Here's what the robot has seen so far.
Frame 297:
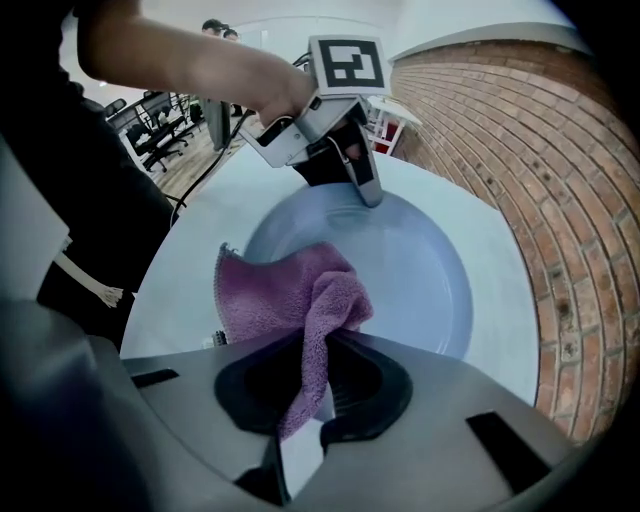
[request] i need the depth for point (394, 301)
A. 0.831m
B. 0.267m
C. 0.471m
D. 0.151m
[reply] D.
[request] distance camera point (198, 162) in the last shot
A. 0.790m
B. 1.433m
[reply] B.
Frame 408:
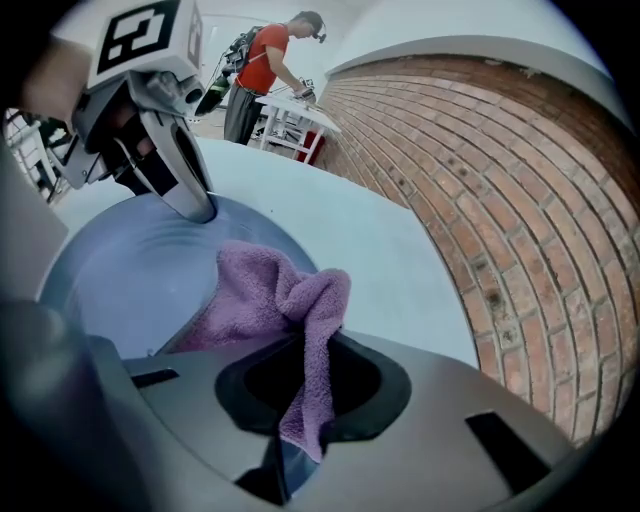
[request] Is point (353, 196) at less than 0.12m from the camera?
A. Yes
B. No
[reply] B.
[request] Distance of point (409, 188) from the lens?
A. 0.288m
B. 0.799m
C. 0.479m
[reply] C.
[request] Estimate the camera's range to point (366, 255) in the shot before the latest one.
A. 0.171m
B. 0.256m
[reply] A.
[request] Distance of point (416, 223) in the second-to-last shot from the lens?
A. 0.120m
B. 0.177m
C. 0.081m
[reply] B.
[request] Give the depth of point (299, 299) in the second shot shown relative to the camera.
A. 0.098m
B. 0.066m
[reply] A.
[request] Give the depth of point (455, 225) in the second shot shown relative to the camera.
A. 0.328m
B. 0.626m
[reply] A.
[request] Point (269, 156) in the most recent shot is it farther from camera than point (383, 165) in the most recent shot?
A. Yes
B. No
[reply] B.
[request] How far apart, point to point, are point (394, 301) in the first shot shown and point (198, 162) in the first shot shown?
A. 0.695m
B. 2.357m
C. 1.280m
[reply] B.
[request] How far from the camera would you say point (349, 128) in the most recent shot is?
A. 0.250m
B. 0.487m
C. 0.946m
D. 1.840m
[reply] C.
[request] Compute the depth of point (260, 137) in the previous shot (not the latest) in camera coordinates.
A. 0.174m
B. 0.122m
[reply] B.
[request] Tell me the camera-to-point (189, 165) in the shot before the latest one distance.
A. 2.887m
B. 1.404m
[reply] B.
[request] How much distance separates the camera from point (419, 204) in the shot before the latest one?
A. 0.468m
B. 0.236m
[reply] B.
